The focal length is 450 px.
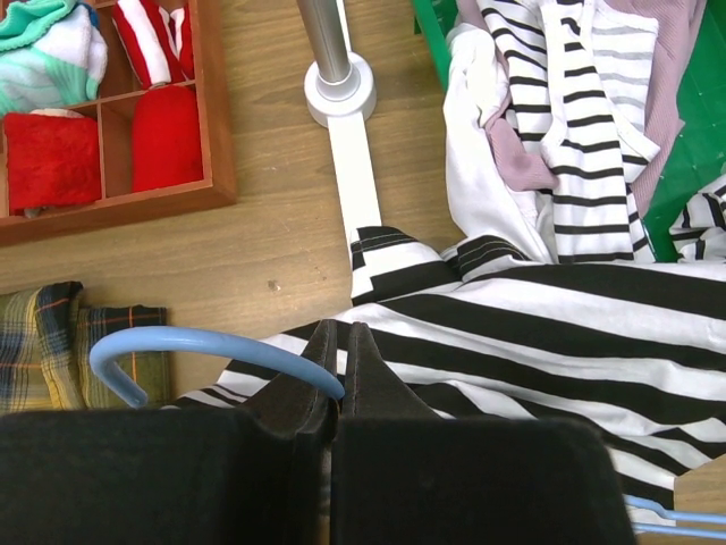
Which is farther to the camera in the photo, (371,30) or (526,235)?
(371,30)

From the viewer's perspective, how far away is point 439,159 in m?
0.370

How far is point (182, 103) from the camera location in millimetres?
347

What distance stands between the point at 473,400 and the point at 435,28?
0.260 metres

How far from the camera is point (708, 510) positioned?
0.320 meters

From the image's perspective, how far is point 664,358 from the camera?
24.0 cm

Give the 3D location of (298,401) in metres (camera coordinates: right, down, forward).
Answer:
(-0.013, 0.023, 0.083)

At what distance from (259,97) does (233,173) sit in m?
0.074

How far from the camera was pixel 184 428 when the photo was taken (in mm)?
33

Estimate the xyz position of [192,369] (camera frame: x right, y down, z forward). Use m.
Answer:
(-0.147, 0.077, 0.373)

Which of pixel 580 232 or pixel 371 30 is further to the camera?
pixel 371 30

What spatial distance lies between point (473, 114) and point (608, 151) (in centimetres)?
9.1

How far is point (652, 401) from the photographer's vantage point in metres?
0.252

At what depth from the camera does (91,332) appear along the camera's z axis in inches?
14.07

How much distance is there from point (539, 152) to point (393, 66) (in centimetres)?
16.9

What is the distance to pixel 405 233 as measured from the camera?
1.198 feet

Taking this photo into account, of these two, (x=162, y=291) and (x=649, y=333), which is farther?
(x=162, y=291)

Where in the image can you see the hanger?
[193,338]
